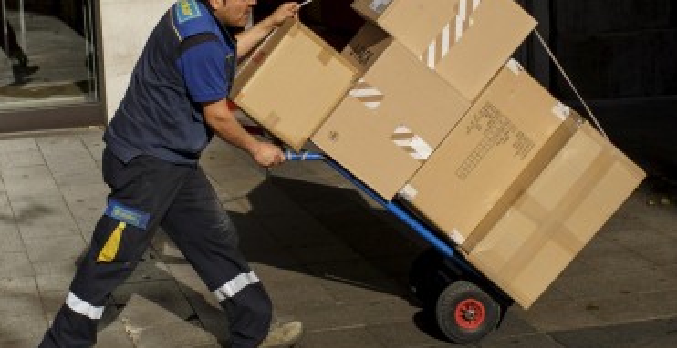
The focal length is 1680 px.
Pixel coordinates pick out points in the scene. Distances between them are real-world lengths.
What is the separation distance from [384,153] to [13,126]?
7592mm

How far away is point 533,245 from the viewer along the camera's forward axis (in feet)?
25.3

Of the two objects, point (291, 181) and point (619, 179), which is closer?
point (619, 179)

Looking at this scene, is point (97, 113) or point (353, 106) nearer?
point (353, 106)

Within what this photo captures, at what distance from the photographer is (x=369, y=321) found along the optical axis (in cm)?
836

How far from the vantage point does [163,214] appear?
7386 mm

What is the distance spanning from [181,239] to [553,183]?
5.62ft

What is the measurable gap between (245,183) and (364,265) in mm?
2623

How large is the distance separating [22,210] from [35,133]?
337 centimetres

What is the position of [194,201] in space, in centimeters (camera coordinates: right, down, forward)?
(-64, 12, 750)

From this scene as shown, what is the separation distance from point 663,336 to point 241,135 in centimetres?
232

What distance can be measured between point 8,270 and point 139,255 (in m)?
2.35

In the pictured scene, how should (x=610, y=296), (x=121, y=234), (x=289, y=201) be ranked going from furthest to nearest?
1. (x=289, y=201)
2. (x=610, y=296)
3. (x=121, y=234)

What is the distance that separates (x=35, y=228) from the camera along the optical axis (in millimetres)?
10602

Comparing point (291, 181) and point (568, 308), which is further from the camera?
point (291, 181)

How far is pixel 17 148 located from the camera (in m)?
13.7

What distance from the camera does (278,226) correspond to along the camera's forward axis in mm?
10557

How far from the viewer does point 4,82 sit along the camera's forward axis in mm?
14549

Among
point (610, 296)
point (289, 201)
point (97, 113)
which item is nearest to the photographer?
point (610, 296)

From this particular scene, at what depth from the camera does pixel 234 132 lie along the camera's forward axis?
23.6ft

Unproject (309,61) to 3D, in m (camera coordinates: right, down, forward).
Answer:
(-0.13, -0.50, 7.48)

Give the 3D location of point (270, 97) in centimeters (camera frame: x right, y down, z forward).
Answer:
(-30, -34, 746)

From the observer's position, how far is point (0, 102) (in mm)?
14575
